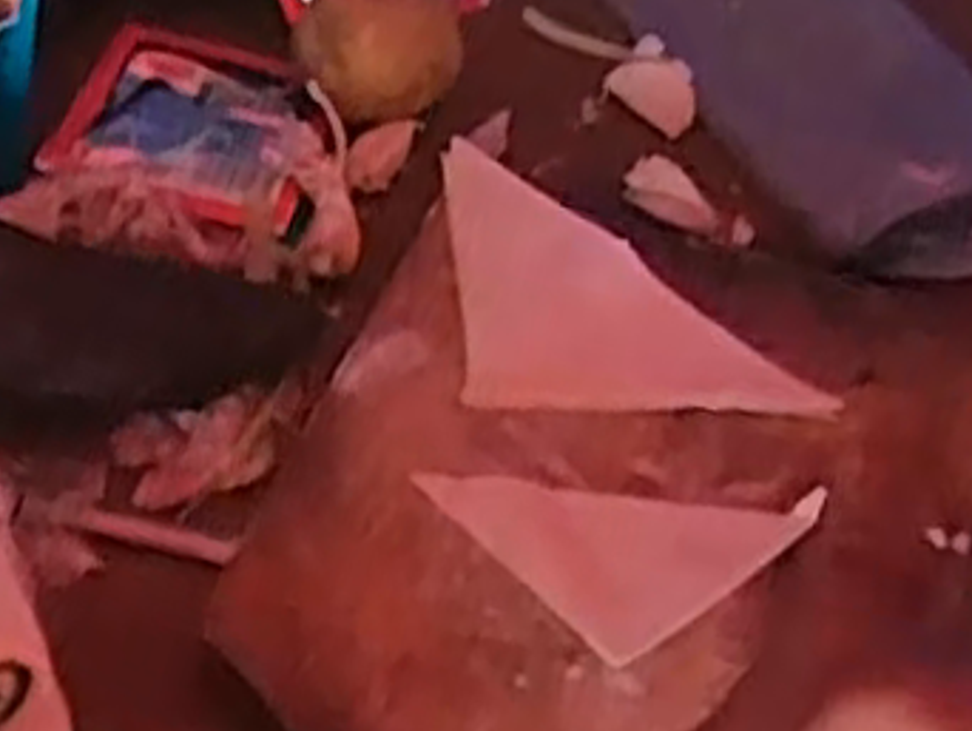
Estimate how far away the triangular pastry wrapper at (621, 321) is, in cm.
50.8
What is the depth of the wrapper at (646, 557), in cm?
45.5
